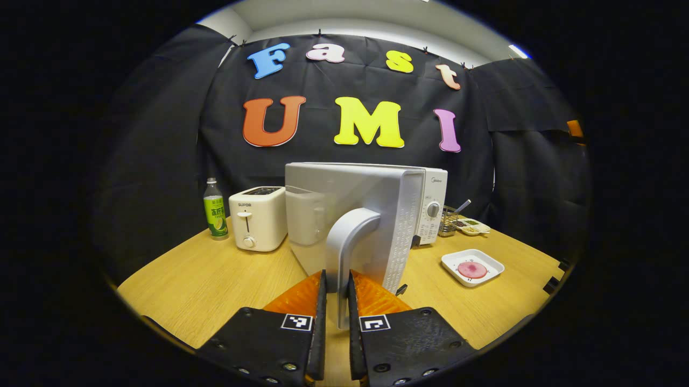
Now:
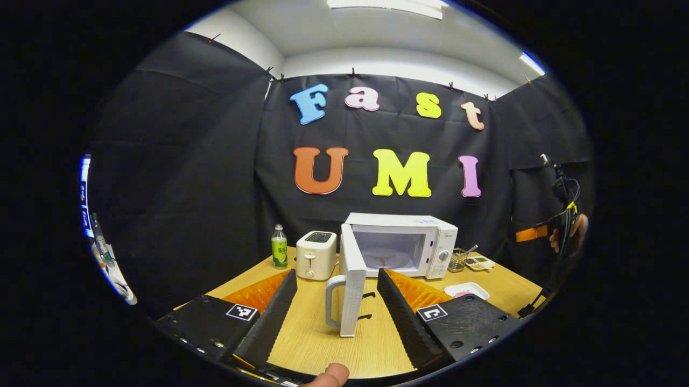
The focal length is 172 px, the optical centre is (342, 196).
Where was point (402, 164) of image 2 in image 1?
[369, 112]
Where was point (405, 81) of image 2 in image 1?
[375, 41]
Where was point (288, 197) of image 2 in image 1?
[235, 154]
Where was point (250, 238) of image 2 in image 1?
[192, 207]
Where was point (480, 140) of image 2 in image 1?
[457, 99]
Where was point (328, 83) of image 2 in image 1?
[291, 42]
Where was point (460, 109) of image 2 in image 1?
[434, 69]
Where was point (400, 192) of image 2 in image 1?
[368, 141]
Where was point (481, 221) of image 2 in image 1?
[463, 179]
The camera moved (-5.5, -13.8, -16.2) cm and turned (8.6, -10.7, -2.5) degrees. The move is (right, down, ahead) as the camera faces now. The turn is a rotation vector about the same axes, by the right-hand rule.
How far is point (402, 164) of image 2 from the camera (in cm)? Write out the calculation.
Same point in image 1: (369, 112)
Lens distortion: too large to triangulate
Depth ≈ 96.9 cm
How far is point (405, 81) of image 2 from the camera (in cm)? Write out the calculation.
Same point in image 1: (375, 41)
Lens distortion: too large to triangulate
Depth ≈ 97.5 cm
